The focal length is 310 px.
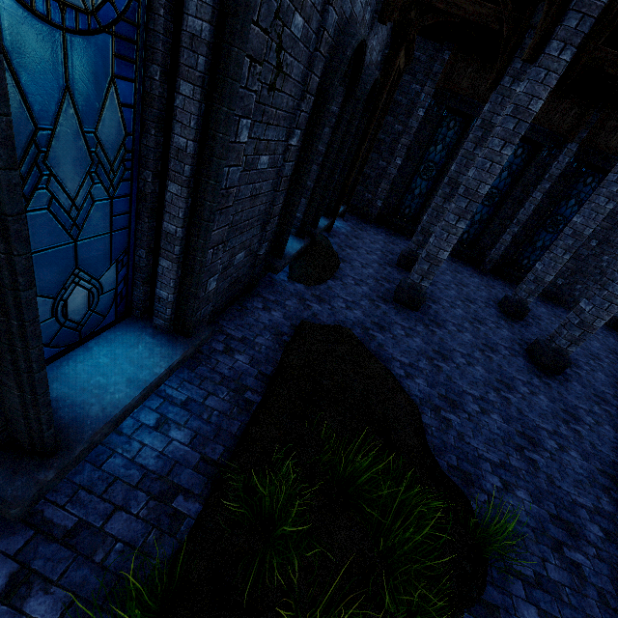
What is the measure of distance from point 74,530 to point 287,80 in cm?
512

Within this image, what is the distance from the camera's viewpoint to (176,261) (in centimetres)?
320

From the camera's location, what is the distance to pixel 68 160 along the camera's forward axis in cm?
217

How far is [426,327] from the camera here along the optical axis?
7758 mm

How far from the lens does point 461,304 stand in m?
10.0

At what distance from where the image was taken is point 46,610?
212 centimetres

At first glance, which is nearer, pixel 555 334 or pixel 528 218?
pixel 555 334

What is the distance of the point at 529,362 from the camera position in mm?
8172

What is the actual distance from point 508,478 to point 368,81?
340 inches

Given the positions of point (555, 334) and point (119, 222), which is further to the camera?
point (555, 334)

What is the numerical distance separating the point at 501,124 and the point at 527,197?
8997mm

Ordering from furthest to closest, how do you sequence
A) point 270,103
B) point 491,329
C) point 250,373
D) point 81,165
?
point 491,329 > point 250,373 > point 270,103 > point 81,165

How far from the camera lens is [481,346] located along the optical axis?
26.2 feet

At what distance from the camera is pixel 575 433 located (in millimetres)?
6164

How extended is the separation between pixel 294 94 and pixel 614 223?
15409 mm

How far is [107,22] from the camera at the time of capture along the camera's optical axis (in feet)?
6.63

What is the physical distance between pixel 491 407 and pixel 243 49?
660 cm

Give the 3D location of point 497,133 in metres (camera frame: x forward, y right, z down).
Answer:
(6.32, 3.86, -3.58)

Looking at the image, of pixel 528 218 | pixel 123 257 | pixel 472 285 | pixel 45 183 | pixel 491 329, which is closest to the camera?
pixel 45 183

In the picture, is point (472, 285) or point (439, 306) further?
point (472, 285)

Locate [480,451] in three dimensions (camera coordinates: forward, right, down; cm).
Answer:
(483, 268, 223)

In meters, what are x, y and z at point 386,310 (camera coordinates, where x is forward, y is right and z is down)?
(7.80, 1.96, 0.04)

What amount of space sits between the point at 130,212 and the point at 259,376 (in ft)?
8.74
